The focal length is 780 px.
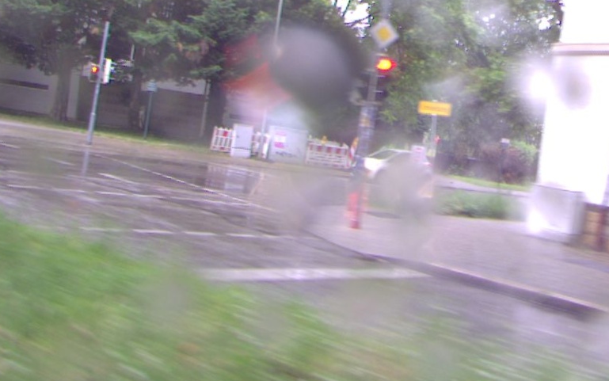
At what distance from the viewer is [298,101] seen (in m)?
42.7

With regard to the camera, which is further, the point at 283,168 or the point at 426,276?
the point at 283,168

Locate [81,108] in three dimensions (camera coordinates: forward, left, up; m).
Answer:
(52.24, 13.20, 4.95)

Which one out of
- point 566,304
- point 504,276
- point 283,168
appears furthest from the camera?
point 283,168

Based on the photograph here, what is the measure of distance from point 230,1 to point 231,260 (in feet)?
87.8

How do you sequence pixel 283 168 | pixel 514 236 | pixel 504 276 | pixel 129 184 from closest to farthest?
1. pixel 504 276
2. pixel 514 236
3. pixel 129 184
4. pixel 283 168

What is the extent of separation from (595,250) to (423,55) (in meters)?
23.9

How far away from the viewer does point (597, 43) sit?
14452mm

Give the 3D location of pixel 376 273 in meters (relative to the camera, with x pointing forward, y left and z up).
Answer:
(10.14, -0.94, -1.03)

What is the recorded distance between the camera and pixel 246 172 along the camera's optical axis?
35.2 metres

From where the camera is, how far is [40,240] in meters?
7.50

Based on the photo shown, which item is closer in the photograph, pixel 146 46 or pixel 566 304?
pixel 566 304

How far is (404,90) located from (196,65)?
9.90 m

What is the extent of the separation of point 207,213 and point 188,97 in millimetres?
39101

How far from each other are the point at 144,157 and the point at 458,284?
25.6m

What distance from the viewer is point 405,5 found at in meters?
40.0

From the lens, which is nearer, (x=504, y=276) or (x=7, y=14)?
(x=504, y=276)

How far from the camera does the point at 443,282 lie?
10288 mm

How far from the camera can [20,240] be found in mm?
7069

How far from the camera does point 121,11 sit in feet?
116

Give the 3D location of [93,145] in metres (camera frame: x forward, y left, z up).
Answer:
(31.67, 7.59, 1.65)

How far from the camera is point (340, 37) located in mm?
35593

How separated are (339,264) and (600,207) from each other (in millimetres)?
6295
